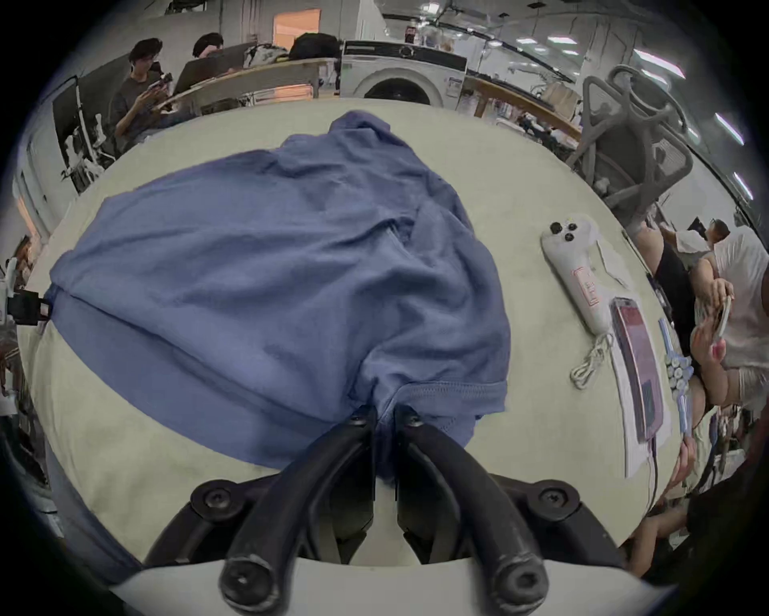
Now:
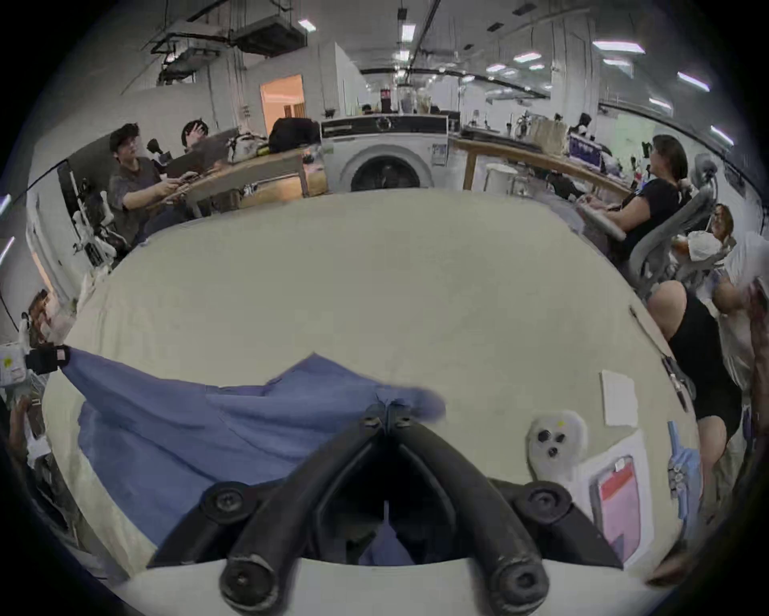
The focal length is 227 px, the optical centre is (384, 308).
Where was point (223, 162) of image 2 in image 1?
[237, 68]
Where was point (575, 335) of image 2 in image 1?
[568, 209]
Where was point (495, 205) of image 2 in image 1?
[501, 131]
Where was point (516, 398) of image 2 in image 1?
[522, 213]
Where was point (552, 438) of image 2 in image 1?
[562, 230]
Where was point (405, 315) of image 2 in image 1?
[421, 149]
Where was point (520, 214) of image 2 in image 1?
[522, 143]
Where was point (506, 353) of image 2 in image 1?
[509, 189]
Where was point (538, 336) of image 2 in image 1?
[536, 194]
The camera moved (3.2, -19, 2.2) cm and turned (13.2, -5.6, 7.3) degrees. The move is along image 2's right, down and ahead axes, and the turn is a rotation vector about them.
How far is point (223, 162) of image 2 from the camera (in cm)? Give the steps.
In image 1: (237, 68)
Lens distortion: too large to triangulate
Estimated depth: about 87.7 cm
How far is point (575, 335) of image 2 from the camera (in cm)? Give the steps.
In image 1: (568, 209)
Lens distortion: too large to triangulate
Estimated depth: about 27.3 cm
